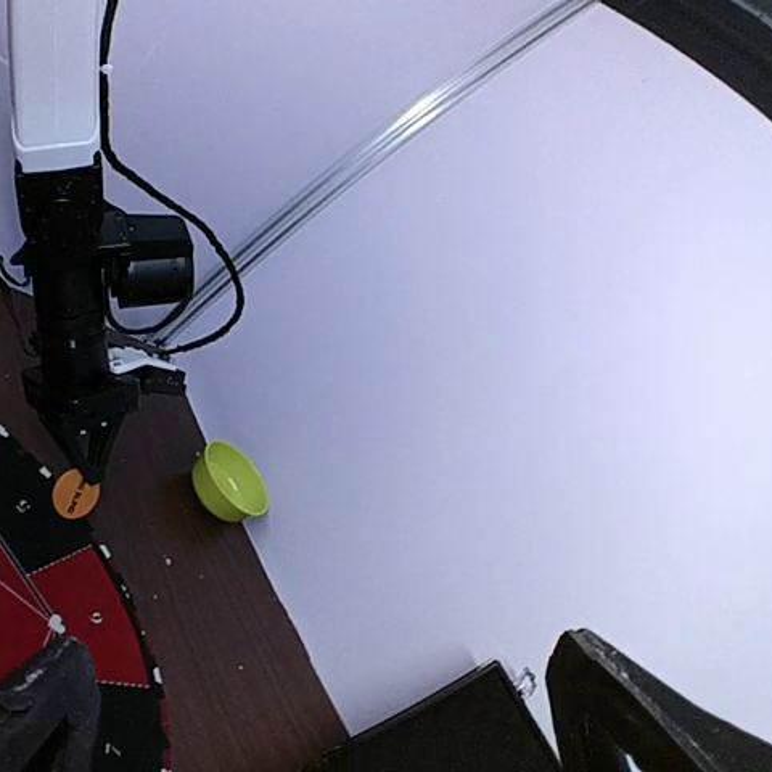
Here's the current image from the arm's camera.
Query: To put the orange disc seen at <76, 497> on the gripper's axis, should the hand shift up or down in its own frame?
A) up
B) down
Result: B)
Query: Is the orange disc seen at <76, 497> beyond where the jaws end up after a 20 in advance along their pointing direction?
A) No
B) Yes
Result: A)
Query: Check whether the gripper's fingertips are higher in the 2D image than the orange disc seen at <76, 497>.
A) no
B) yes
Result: A)
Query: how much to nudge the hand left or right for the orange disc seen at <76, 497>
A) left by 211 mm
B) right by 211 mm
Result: A)
